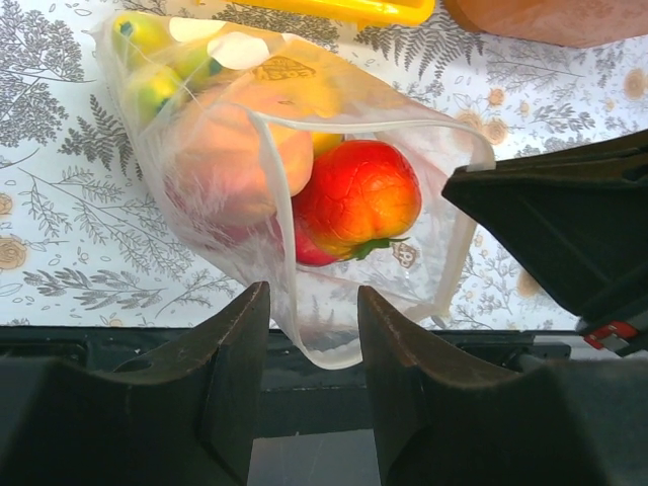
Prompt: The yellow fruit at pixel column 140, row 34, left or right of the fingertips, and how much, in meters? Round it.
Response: In the left-right direction, the yellow fruit at pixel column 140, row 34 is displaced from the claw by 0.09 m left.

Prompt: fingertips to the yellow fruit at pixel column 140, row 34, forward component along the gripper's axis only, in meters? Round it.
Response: The approach depth from the fingertips to the yellow fruit at pixel column 140, row 34 is about 0.14 m.

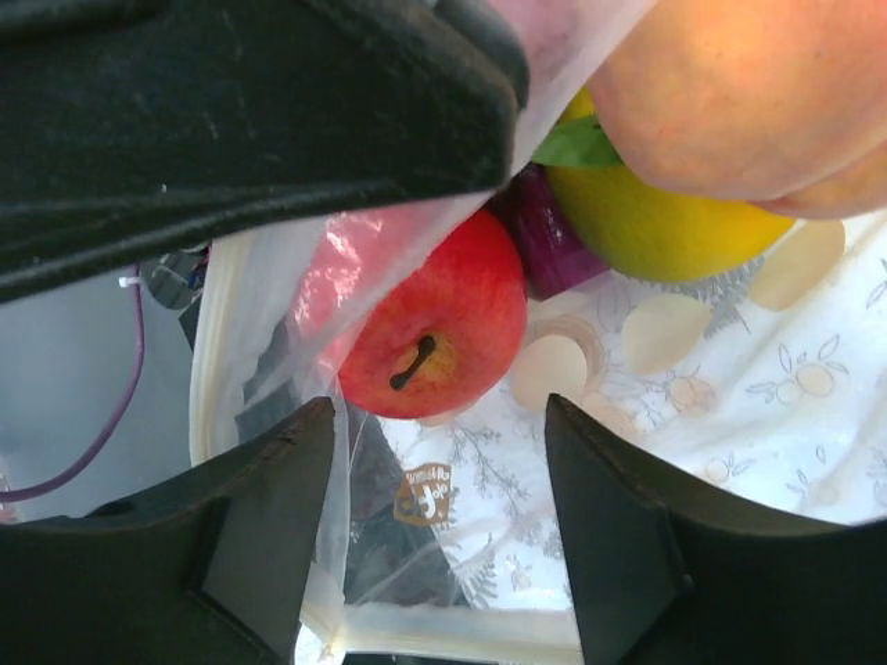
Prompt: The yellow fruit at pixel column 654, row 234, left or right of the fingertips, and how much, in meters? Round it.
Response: In the left-right direction, the yellow fruit at pixel column 654, row 234 is displaced from the claw by 0.06 m right.

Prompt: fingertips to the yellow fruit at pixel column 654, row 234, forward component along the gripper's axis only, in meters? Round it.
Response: The approach depth from the fingertips to the yellow fruit at pixel column 654, row 234 is about 0.03 m.

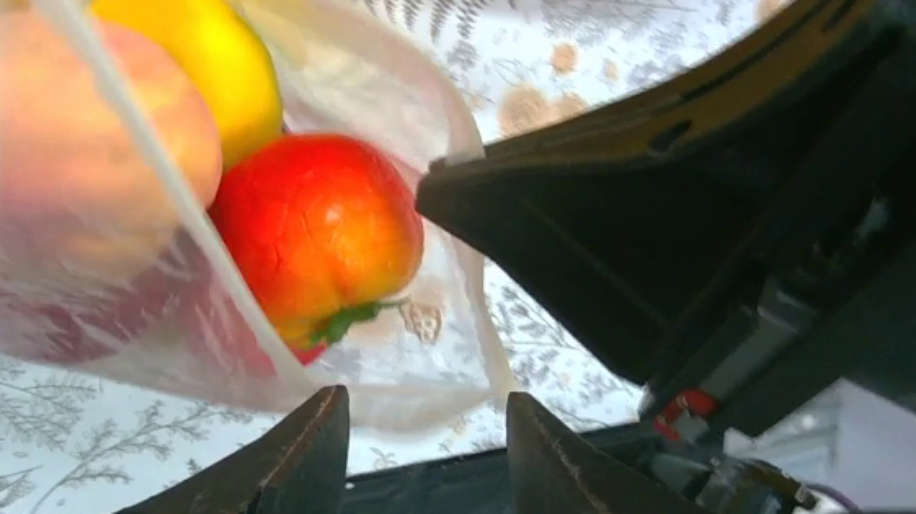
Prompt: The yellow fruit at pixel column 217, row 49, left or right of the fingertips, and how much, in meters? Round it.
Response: In the left-right direction, the yellow fruit at pixel column 217, row 49 is displaced from the claw by 0.07 m left.

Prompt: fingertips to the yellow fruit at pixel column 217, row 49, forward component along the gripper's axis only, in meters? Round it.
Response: The approach depth from the fingertips to the yellow fruit at pixel column 217, row 49 is about 0.11 m.

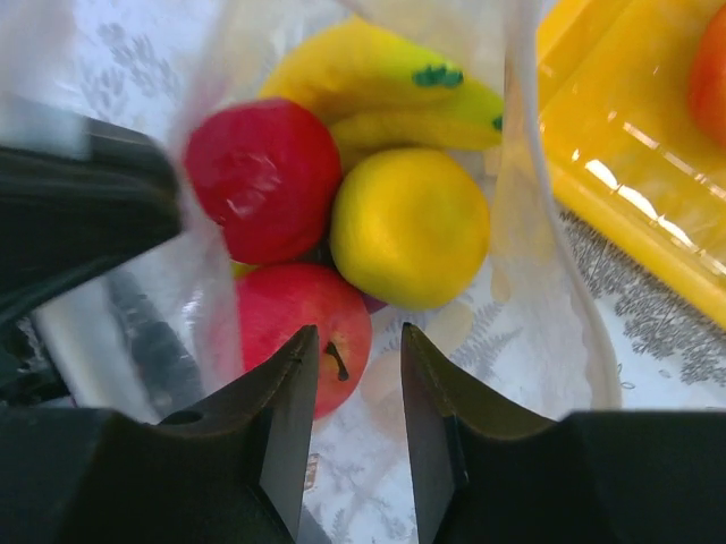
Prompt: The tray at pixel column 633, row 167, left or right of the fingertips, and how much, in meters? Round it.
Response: In the left-right direction, the tray at pixel column 633, row 167 is displaced from the claw by 0.14 m right.

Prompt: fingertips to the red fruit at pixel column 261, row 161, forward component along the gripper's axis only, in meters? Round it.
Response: The approach depth from the fingertips to the red fruit at pixel column 261, row 161 is about 0.07 m.

